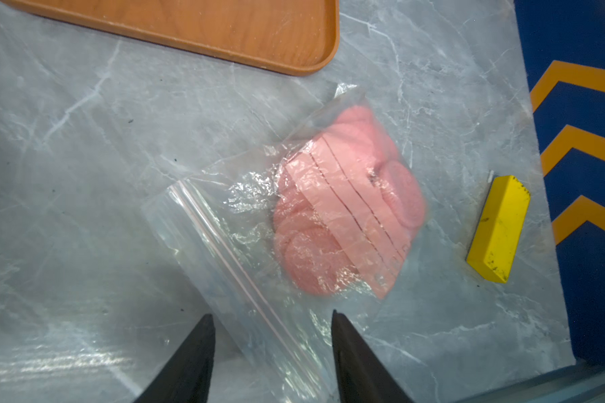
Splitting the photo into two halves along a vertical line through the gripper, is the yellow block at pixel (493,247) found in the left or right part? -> right
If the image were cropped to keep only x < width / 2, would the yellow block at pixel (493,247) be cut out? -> yes
